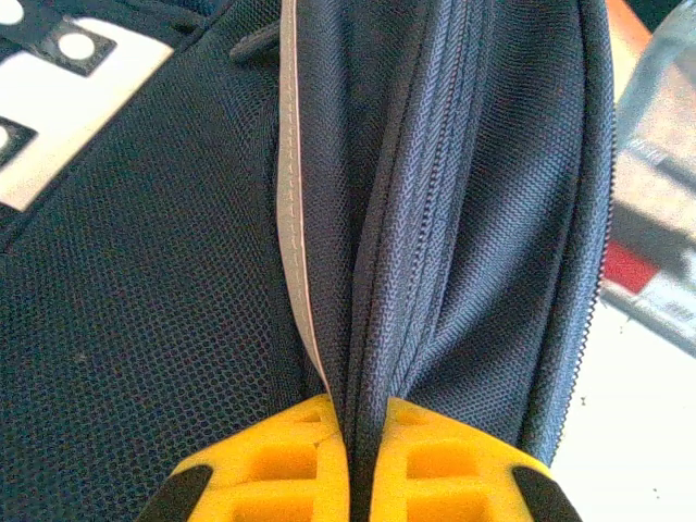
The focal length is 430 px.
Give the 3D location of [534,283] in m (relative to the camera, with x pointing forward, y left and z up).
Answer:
(0.112, -0.049, -0.005)

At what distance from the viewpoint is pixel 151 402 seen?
138 mm

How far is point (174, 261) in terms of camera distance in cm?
16.4

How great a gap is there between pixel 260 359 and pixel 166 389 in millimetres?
33

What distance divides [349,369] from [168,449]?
0.08 meters

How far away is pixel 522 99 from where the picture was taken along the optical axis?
11.7 centimetres

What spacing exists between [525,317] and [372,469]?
0.06m

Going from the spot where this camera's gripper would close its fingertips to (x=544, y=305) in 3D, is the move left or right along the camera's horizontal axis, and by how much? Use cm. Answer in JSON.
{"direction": "right", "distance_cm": 4.9}

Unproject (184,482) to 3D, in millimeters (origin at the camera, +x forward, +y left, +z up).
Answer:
(60, 23, -31)

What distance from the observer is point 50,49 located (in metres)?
0.21

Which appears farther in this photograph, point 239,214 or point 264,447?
point 239,214

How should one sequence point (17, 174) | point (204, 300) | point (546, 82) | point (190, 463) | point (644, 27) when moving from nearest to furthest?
1. point (190, 463)
2. point (546, 82)
3. point (204, 300)
4. point (17, 174)
5. point (644, 27)

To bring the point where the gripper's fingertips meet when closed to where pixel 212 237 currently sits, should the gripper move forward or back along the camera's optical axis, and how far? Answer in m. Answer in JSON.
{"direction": "forward", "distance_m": 0.072}

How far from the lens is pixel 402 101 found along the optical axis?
3.42 inches

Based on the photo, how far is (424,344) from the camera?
4.23 inches

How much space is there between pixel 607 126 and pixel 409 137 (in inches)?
2.20

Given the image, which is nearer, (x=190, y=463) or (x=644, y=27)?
(x=190, y=463)

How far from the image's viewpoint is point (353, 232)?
0.10 m

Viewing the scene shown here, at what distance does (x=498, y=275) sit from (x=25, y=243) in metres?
0.18

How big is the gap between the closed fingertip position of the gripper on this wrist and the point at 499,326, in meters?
0.05

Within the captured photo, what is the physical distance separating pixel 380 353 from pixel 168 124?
170 millimetres

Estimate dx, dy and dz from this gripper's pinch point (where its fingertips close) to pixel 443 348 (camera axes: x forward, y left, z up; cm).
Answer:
(1.8, -2.4, 1.2)

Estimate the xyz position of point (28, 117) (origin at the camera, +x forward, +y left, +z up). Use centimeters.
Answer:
(20.0, 14.9, 6.8)

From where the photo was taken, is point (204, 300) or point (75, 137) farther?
point (75, 137)

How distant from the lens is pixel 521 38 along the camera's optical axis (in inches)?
4.80

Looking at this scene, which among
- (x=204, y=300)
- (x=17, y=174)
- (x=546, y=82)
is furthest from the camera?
(x=17, y=174)

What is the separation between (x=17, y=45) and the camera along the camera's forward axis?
0.685 ft
